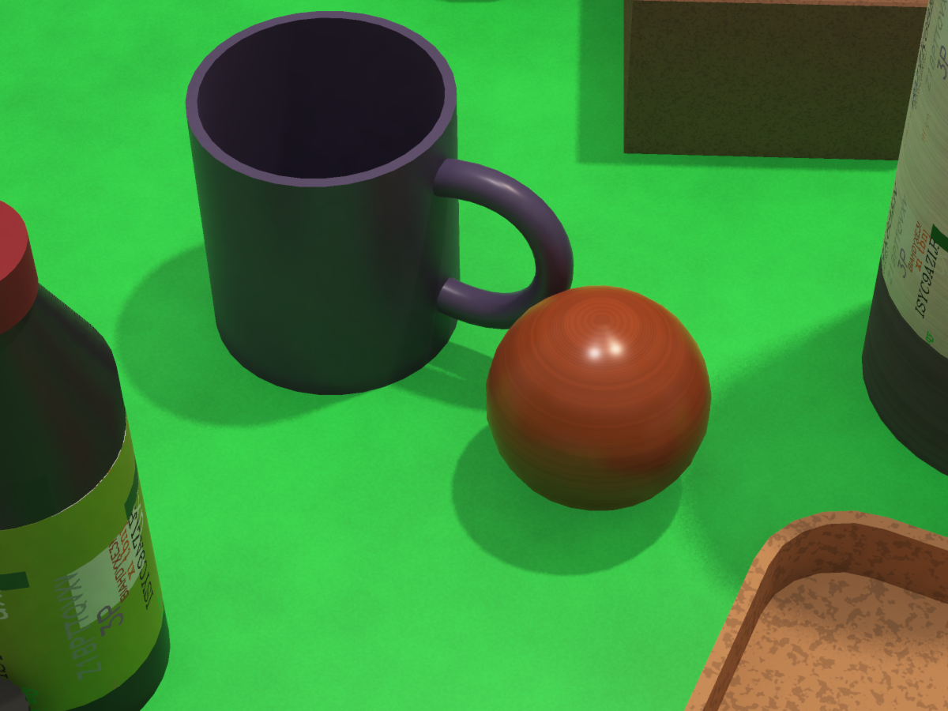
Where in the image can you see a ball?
(598, 398)

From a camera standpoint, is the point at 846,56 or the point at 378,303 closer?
the point at 378,303

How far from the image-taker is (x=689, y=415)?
0.508 m

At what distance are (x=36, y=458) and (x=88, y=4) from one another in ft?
0.975

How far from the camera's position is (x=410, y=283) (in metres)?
0.546

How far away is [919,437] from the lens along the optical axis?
0.544 m

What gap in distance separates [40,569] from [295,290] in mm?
122

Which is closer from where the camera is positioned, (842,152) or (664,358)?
(664,358)

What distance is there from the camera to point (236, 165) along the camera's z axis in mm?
515

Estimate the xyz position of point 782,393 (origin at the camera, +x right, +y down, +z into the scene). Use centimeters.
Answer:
(8.3, 1.0, 56.5)

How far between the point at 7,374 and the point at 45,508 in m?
0.032

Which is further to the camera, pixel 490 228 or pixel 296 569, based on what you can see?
pixel 490 228

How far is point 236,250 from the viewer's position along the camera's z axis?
0.537 metres

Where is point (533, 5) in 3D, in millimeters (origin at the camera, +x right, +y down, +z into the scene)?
(19, -114, 681)

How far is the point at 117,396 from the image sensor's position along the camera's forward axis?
17.28 inches

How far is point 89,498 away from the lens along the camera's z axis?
438 mm

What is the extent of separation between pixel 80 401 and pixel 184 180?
20.8 centimetres

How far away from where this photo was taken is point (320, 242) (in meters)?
0.524
